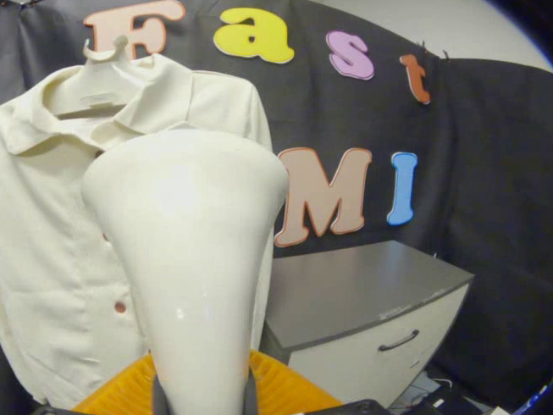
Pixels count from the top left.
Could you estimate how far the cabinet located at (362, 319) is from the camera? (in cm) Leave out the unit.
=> 39.4
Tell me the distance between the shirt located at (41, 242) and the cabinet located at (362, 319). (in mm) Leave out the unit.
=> 474
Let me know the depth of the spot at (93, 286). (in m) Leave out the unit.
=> 0.261
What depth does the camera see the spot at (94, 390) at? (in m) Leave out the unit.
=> 0.248
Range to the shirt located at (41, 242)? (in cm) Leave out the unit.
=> 23.8
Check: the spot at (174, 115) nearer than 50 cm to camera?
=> yes
